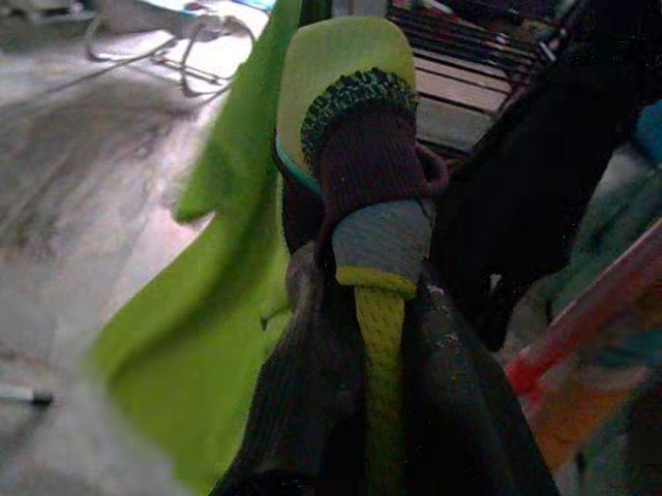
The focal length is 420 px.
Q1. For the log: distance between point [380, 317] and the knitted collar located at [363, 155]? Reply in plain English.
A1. The distance from point [380, 317] to the knitted collar located at [363, 155] is 1.1 inches.

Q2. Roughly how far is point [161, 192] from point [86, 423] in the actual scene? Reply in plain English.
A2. A string stretched from point [161, 192] to point [86, 423] would measure 24.9 inches.

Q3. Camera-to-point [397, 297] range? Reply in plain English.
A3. From the viewpoint of this photo, point [397, 297] is 2.6 inches away.

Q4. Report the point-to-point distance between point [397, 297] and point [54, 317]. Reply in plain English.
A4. In the real scene, point [397, 297] and point [54, 317] are separated by 38.5 inches, point to point.

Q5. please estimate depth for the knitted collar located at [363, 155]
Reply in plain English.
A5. The knitted collar located at [363, 155] is at a depth of 2.8 inches.

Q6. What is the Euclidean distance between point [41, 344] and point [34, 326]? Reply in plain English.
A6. The actual distance between point [41, 344] and point [34, 326] is close to 1.9 inches.

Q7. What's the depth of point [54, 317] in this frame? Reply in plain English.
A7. In camera coordinates, point [54, 317] has a depth of 33.4 inches.

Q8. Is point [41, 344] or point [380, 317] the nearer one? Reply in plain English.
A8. Checking point [41, 344] against point [380, 317], the one with less depth is point [380, 317].

